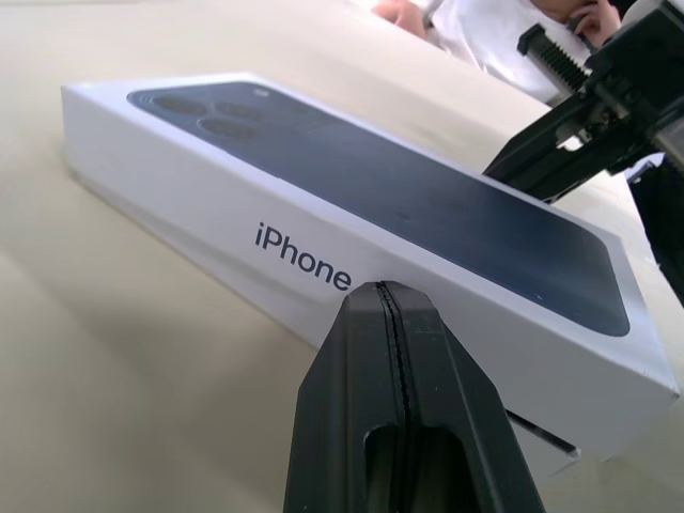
> Distance of the lid @ (x=321, y=230) from the lens?
10.0 cm
> Say the depth of pixel (x=387, y=356).
6.8 cm
> I'd like the distance from the camera to pixel (x=238, y=193).
10.6 cm
> Tell me the distance from the viewpoint to pixel (x=219, y=266).
11.7 cm
> In this picture, how far from the camera is pixel (x=609, y=273)?
12.9 cm
> i need the depth for pixel (x=228, y=324)
11.4 cm
> checking depth order, pixel (x=152, y=169) or pixel (x=571, y=232) nearer the camera?
pixel (x=152, y=169)
> Straight-line distance, pixel (x=228, y=324) to the lid @ (x=321, y=230)?
3.8 cm
